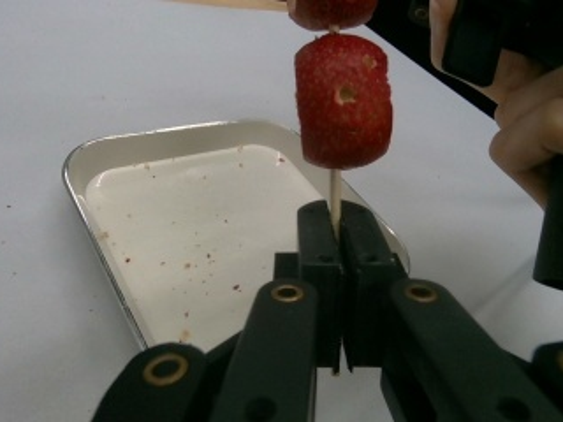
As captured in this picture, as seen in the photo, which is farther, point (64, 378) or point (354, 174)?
point (354, 174)

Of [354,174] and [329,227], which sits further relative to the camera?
[354,174]

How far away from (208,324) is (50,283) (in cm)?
7.0

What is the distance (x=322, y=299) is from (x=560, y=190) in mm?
89

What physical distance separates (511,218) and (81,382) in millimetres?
321

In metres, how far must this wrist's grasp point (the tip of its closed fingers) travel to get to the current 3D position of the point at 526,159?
0.070

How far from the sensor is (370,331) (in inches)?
3.03

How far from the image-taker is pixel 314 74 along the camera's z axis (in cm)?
8.3

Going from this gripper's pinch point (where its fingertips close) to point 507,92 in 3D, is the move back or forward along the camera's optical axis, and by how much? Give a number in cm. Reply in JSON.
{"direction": "forward", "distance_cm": 2.9}

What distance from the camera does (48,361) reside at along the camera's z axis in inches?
5.70

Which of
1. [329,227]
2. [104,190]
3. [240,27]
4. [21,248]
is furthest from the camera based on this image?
[240,27]

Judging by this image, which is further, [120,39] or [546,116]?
[120,39]

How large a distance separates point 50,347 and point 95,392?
2.6 centimetres

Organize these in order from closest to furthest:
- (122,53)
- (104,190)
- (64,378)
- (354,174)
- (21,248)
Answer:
1. (64,378)
2. (21,248)
3. (104,190)
4. (354,174)
5. (122,53)

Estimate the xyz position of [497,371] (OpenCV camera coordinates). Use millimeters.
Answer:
(29, 22, 51)

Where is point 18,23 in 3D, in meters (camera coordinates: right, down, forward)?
(-0.204, -0.146, 0.300)

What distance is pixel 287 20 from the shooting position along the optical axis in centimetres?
49.5

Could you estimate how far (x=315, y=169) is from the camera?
25.9cm

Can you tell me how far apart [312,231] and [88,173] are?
0.161 meters

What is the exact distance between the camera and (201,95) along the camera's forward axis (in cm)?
30.4

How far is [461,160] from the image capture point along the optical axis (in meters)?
0.360

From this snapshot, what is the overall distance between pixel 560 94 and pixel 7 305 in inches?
8.37

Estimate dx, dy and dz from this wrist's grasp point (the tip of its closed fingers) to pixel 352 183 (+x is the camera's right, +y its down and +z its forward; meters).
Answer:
(0.040, -0.028, 0.169)

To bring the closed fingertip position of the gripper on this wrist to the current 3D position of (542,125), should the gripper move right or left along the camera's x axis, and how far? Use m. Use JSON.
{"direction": "right", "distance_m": 0.065}

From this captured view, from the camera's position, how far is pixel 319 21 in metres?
0.091

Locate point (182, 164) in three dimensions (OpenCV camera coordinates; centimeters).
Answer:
(-6.1, -2.9, 23.7)

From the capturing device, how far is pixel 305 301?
2.72 inches
